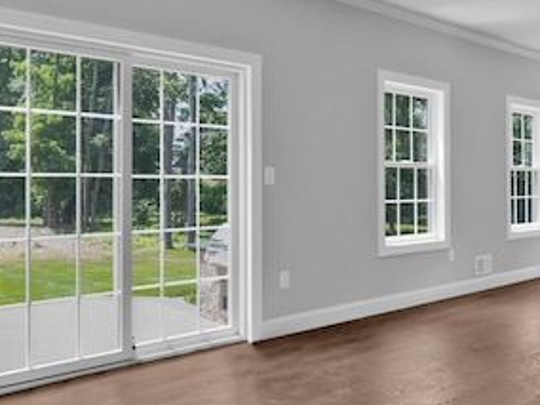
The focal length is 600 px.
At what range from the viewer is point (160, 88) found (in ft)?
13.6

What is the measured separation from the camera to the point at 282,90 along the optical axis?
179 inches

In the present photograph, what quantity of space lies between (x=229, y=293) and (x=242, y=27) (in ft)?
6.30

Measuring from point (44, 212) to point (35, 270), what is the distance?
0.34 meters

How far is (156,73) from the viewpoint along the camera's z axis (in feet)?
13.5

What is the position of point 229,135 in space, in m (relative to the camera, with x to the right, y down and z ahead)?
(-0.28, -0.49, 4.44)

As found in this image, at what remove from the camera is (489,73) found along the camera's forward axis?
6.21 metres

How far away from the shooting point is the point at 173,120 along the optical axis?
421cm

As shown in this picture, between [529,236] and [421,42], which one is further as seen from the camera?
[529,236]

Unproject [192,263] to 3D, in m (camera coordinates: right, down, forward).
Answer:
(-0.51, 0.42, 4.31)

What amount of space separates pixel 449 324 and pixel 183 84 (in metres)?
2.77

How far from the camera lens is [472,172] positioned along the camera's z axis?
6.01m

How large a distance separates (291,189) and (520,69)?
3.63m

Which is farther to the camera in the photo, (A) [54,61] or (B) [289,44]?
(B) [289,44]

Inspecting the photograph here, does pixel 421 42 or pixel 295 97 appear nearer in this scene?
pixel 295 97

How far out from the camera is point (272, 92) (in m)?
4.49

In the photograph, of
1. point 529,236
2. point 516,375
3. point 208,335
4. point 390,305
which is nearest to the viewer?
point 516,375

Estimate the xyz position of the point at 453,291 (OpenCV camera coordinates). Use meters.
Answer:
(1.83, 0.89, 5.83)

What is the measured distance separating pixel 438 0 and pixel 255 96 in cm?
193

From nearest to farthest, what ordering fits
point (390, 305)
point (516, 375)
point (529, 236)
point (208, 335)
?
point (516, 375)
point (208, 335)
point (390, 305)
point (529, 236)

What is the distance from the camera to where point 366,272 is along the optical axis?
16.8 ft

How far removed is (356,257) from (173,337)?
1636 mm

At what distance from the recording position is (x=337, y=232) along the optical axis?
490 cm
